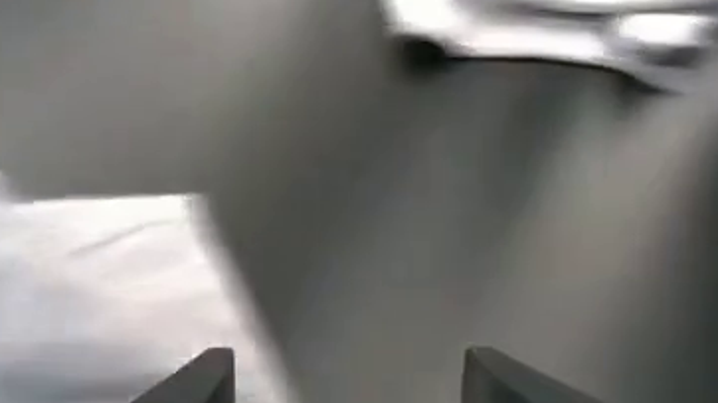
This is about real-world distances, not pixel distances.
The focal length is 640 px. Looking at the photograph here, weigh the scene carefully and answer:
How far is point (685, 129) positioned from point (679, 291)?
3.60 inches

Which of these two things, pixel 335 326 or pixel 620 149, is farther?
pixel 620 149

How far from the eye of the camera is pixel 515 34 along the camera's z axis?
1.066ft

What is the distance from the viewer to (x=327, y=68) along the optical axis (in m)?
0.301

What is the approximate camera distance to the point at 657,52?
1.109ft

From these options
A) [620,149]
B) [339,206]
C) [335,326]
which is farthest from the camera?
[620,149]

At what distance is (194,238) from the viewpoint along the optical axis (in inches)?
9.05

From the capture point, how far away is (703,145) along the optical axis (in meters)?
0.300

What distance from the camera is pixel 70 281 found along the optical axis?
167 mm

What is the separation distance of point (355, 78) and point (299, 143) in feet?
0.163

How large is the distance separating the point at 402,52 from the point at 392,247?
0.115m

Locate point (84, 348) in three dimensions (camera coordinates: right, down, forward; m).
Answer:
(-0.074, 0.039, 0.163)

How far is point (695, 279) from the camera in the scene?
9.87 inches

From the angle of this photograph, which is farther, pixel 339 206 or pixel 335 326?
pixel 339 206

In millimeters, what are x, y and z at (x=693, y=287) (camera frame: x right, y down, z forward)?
(123, 33, 248)

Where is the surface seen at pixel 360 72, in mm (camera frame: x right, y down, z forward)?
(0, -59, 302)

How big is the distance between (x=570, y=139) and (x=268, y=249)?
5.66 inches

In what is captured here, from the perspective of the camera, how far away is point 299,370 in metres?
0.204

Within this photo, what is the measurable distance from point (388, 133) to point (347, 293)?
0.083m

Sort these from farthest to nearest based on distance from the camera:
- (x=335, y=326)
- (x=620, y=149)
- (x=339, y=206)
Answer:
1. (x=620, y=149)
2. (x=339, y=206)
3. (x=335, y=326)

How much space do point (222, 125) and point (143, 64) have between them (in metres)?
0.053

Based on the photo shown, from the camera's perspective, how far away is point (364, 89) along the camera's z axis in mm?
294

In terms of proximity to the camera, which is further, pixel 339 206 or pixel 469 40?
pixel 469 40
